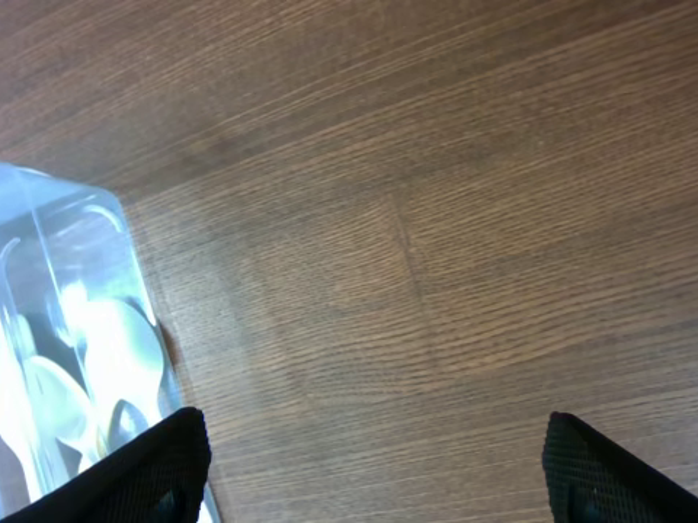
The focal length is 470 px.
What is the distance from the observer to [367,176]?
248mm

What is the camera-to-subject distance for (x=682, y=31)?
0.205 meters

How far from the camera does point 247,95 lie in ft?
0.876

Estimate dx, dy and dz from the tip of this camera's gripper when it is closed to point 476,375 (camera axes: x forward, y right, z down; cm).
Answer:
(14.0, 5.9, 2.3)

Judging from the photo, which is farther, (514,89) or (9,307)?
(9,307)

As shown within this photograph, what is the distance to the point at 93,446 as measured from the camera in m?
0.287

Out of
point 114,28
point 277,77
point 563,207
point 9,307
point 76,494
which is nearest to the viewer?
point 76,494

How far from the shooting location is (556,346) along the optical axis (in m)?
0.223

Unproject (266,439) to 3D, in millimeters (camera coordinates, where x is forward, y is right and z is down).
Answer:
(268, -46, 100)

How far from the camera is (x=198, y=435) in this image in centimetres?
9.2

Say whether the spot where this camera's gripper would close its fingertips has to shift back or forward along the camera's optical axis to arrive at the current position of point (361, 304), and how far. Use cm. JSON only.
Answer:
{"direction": "forward", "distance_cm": 15.6}

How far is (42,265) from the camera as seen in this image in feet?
1.000

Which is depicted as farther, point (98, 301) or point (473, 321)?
point (98, 301)

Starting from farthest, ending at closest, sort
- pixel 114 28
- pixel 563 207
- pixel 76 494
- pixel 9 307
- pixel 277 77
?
pixel 9 307 → pixel 114 28 → pixel 277 77 → pixel 563 207 → pixel 76 494

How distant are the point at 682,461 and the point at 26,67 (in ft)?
1.417

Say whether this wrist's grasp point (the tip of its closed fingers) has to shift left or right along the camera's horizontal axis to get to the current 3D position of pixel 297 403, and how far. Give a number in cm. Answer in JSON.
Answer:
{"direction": "left", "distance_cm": 3.3}

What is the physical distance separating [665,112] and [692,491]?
0.176 m

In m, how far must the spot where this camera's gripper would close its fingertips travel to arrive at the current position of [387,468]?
0.172

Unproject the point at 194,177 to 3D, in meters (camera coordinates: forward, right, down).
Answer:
(0.278, -0.089, -0.048)

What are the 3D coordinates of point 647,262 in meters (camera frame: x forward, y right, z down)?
(0.211, 0.139, 0.000)

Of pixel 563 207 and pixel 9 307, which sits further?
pixel 9 307

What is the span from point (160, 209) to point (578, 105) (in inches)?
9.21

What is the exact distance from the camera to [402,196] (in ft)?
0.798

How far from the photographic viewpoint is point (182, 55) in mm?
278

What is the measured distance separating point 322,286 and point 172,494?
7.00 inches

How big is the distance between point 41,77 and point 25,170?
0.103m
